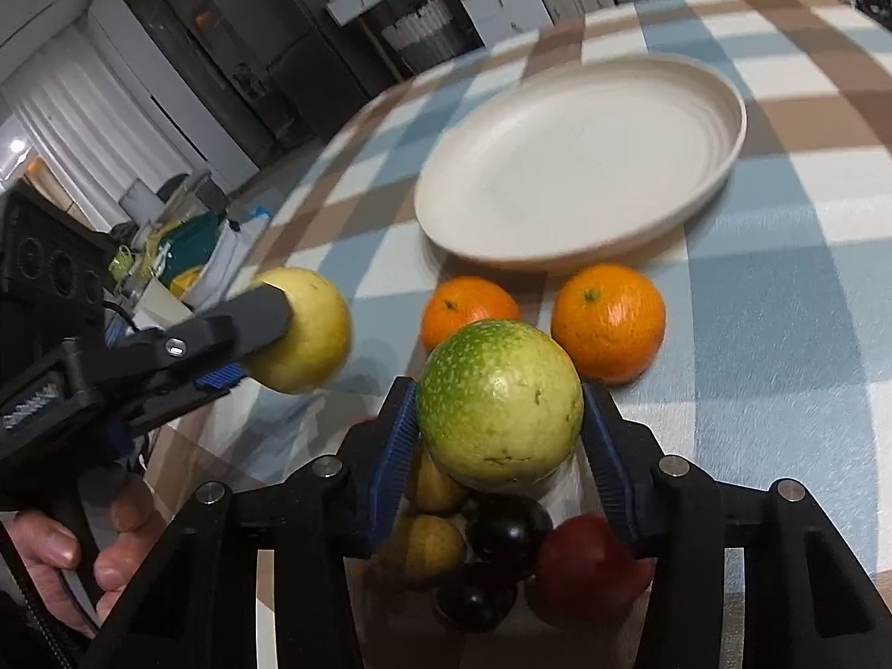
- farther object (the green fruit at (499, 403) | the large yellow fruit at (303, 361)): The large yellow fruit
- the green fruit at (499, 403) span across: 4 cm
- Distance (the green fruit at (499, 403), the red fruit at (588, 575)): 5 cm
